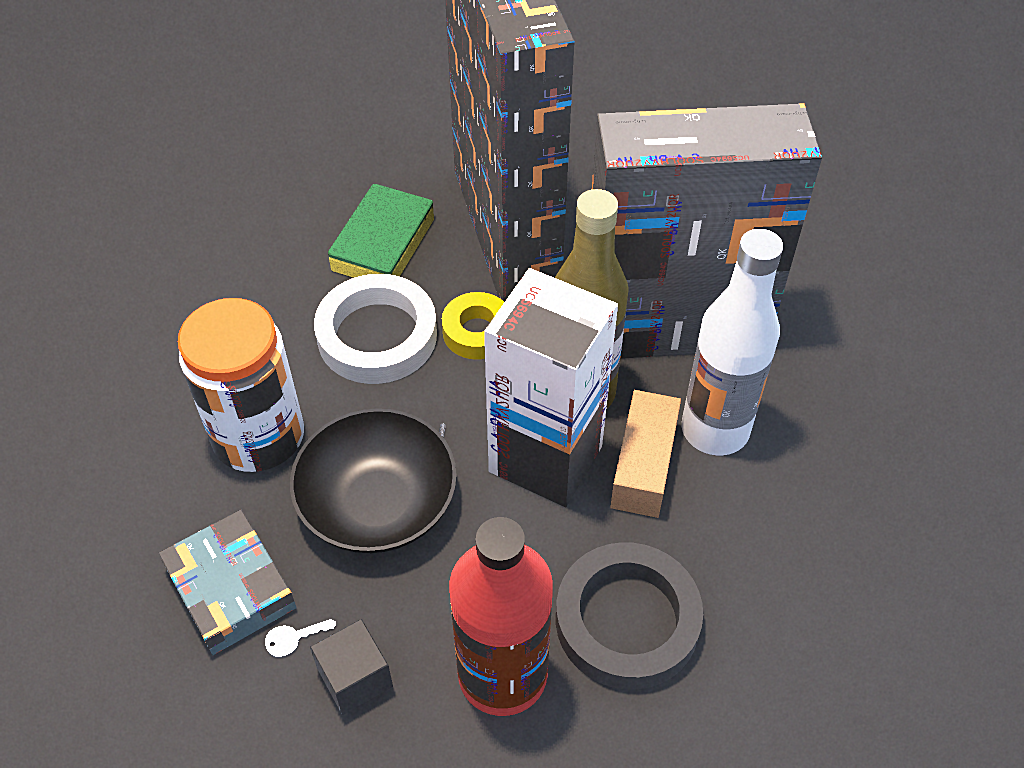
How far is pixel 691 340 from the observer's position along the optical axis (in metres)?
1.042

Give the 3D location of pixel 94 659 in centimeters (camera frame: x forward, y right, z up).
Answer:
(88.8, -31.8, -21.0)

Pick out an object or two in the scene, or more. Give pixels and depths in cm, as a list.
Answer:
- bowl [373,480]: 97.7 cm
- block [352,666]: 84.0 cm

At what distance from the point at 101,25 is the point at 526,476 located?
0.788 metres

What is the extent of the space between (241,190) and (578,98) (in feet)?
1.229

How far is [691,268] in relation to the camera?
963 millimetres

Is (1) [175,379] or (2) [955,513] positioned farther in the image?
(1) [175,379]

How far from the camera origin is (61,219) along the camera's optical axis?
1.160 m

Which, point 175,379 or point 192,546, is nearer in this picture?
point 192,546

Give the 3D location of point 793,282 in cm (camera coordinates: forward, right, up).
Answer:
(111.1, 26.8, 9.7)

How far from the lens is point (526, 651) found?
0.777m

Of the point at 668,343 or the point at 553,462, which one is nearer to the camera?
the point at 553,462

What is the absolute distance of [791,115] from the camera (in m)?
0.899

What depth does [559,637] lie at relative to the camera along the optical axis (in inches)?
35.14

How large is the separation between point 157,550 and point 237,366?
0.597ft

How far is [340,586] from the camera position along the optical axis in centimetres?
92.4

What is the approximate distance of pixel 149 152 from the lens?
1.217 metres

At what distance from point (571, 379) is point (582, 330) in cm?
3.7
